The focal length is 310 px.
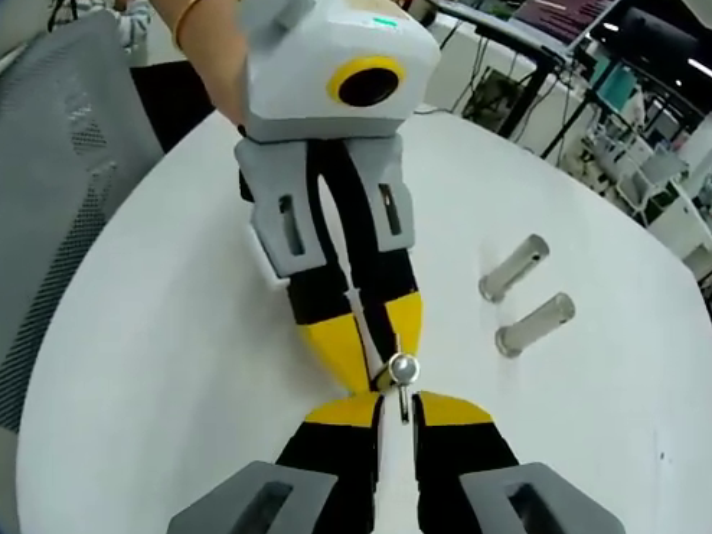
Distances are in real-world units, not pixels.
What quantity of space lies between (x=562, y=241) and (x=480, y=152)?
163 millimetres

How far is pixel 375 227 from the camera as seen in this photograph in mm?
140

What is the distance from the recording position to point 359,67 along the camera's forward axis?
85 mm

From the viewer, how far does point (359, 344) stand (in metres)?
0.13

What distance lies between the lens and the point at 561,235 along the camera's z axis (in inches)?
12.35

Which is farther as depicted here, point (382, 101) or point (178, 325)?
point (178, 325)

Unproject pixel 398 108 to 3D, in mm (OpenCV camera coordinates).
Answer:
(17, -68, 118)

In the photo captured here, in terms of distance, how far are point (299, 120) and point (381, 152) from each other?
5.0 cm

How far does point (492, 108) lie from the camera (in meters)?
2.05

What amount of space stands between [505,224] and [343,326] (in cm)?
24.1

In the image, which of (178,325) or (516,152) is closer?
(178,325)

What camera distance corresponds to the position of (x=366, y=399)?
0.335 ft

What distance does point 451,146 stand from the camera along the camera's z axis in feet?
1.16

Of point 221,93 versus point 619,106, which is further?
point 619,106

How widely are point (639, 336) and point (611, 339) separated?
3.32 inches

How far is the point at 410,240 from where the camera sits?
0.15 m

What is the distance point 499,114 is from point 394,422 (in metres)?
2.56

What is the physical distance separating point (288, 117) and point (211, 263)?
0.12 metres

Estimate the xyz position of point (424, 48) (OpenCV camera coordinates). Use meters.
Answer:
(0.022, -0.076, 0.085)

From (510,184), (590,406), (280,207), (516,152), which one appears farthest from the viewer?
(516,152)

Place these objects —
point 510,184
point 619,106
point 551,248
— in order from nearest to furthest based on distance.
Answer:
1. point 551,248
2. point 510,184
3. point 619,106

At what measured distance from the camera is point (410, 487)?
138 millimetres

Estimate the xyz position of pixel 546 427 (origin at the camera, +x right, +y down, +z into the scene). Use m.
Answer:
(0.138, 0.122, 0.172)
